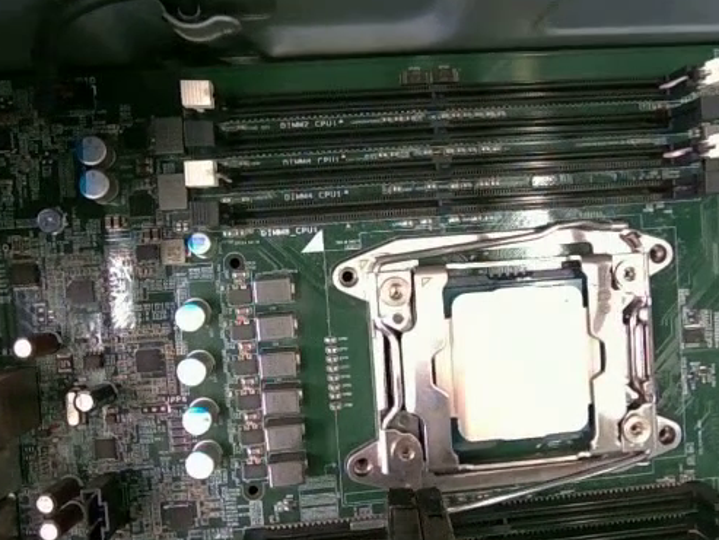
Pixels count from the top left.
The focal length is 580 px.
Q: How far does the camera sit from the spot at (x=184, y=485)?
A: 6.6 inches
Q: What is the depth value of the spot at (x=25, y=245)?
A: 6.4 inches
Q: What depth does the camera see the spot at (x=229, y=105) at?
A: 6.4 inches
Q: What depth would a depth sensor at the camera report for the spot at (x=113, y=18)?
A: 5.4 inches
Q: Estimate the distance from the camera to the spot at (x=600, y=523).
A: 6.8 inches
